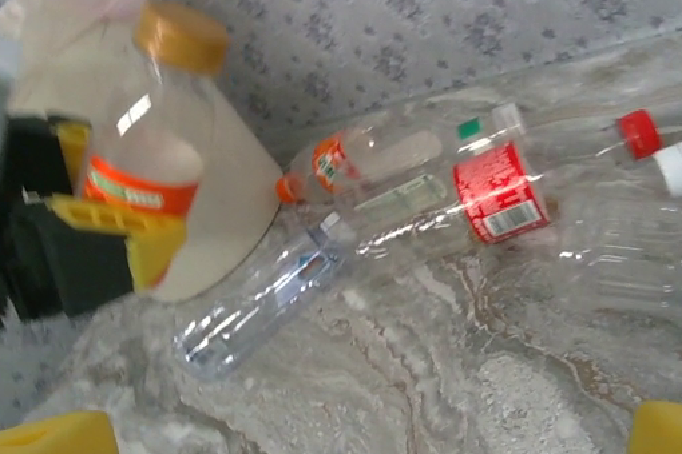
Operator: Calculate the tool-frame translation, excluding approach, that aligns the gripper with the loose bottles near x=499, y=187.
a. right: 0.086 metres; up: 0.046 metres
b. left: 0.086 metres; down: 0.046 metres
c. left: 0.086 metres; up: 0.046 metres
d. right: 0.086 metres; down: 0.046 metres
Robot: d
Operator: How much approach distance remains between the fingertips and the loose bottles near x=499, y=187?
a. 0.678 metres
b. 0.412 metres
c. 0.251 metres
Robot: c
